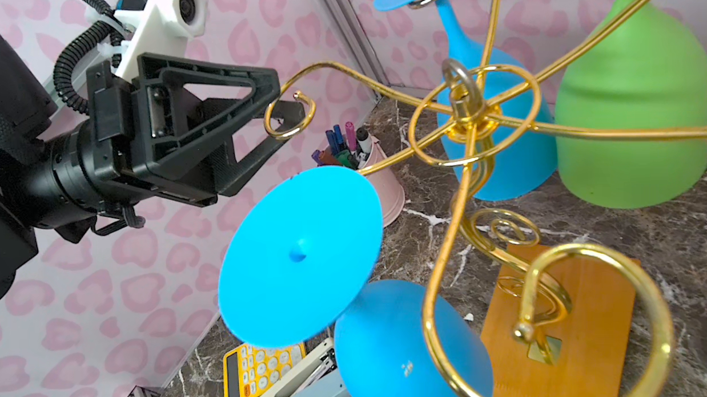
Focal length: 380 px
Before I do anything, I need to know how wide the disc located at (304, 250) is. (in cm) Answer in JSON.
Answer:
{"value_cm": 7.4}
What depth would a depth sensor at the camera report for the disc located at (304, 250)? (in cm) Answer in JSON.
Answer:
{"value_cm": 15.4}
